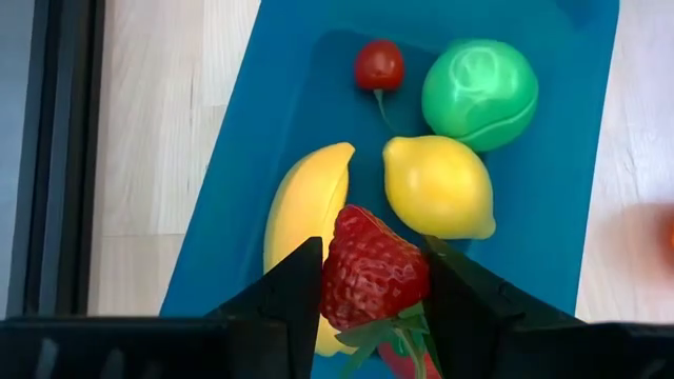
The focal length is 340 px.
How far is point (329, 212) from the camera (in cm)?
14.1
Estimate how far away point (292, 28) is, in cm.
17.8
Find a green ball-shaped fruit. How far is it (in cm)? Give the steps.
Location: (479, 94)
Opposite edges: (428, 70), (533, 114)
Span in pixels = √((533 - 428)² + (114 - 70)²) = 114 px
Physical span ≈ 4.9 cm
Depth = focal length × physical span / span in pixels = 340 × 4.9 / 114 = 14.6 cm
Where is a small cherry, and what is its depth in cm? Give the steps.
Location: (378, 64)
Opposite edges: (353, 69), (400, 86)
Span in pixels = √((400 - 353)² + (86 - 69)²) = 50 px
Physical span ≈ 2.5 cm
Depth = focal length × physical span / span in pixels = 340 × 2.5 / 50 = 17.0 cm
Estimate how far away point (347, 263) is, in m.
0.089
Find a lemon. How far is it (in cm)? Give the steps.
Location: (437, 186)
Opposite edges: (384, 187), (492, 187)
Span in pixels = 492 - 384 = 108 px
Physical span ≈ 4.5 cm
Depth = focal length × physical span / span in pixels = 340 × 4.5 / 108 = 14.2 cm
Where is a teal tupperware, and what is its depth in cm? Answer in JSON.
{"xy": [548, 158], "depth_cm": 18.2}
